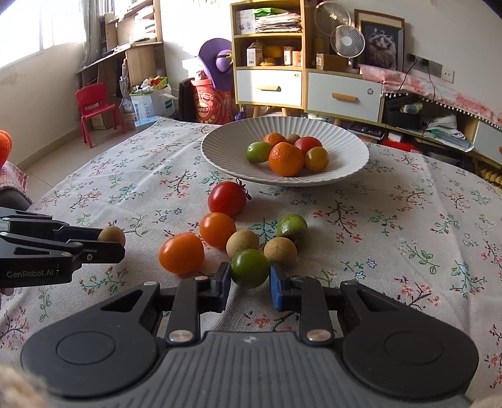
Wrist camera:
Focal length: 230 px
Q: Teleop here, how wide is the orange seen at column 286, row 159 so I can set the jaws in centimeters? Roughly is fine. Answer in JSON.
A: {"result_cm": 4}
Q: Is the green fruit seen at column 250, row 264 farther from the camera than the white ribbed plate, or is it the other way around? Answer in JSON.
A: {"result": "white ribbed plate"}
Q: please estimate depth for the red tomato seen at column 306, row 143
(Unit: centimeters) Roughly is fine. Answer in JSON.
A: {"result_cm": 27}
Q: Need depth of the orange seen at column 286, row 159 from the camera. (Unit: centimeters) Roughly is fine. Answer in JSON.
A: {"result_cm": 25}
